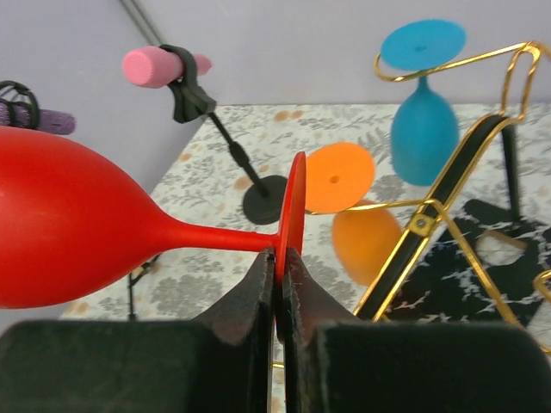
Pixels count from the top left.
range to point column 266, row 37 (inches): 29
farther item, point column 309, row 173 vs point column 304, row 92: point column 304, row 92
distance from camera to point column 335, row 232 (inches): 16
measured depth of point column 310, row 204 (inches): 13
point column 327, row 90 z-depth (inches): 31
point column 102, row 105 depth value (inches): 32
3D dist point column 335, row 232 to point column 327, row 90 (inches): 19
